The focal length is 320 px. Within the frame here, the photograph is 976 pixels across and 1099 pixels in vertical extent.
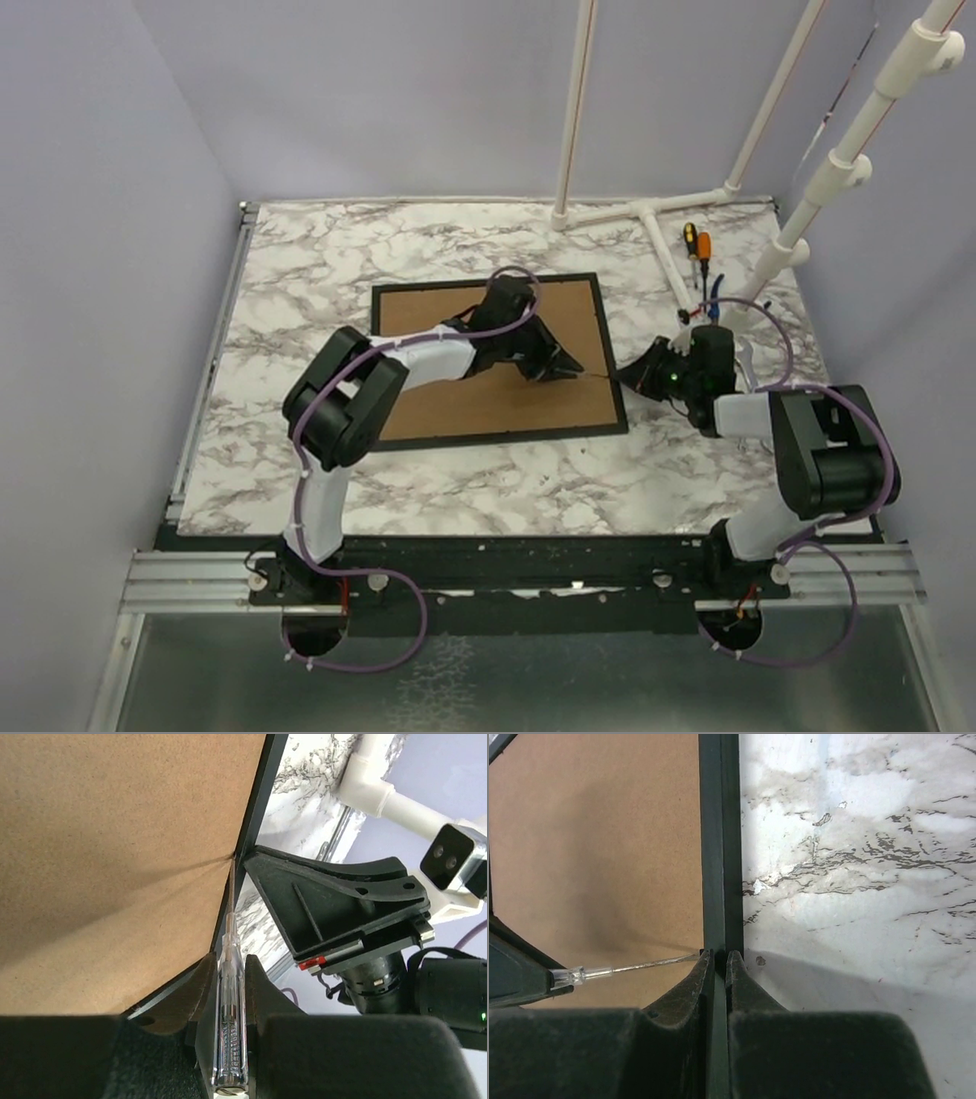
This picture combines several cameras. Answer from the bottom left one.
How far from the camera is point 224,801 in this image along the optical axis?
16.4 cm

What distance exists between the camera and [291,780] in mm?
235

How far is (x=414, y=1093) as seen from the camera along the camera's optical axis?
0.028m

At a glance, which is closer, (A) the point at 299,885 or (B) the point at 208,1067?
(B) the point at 208,1067

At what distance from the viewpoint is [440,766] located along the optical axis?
469 millimetres

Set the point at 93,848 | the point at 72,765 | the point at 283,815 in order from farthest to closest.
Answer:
the point at 283,815, the point at 93,848, the point at 72,765

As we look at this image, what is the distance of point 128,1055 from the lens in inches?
1.34

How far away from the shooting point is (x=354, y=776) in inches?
11.90

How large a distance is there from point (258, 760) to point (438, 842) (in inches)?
6.54

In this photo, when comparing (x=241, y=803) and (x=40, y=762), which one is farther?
(x=241, y=803)

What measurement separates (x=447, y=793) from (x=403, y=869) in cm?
34.5

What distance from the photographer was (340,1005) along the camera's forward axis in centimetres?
71.5

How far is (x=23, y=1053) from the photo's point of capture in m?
0.031

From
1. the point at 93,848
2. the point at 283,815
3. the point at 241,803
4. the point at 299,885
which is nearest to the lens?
the point at 93,848

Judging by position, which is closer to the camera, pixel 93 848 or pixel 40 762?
pixel 40 762

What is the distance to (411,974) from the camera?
10.52 inches

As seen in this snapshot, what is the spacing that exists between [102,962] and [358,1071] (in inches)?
5.90

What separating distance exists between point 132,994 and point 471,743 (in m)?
0.548

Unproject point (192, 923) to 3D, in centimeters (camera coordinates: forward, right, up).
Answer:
(21.0, -3.3, -0.5)

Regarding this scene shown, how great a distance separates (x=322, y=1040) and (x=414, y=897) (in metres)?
0.203

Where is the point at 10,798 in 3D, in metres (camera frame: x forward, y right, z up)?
(0.086, -0.063, 0.032)

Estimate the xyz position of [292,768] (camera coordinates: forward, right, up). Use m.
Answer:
(0.226, 0.035, 0.106)

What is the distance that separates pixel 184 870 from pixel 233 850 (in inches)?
1.66
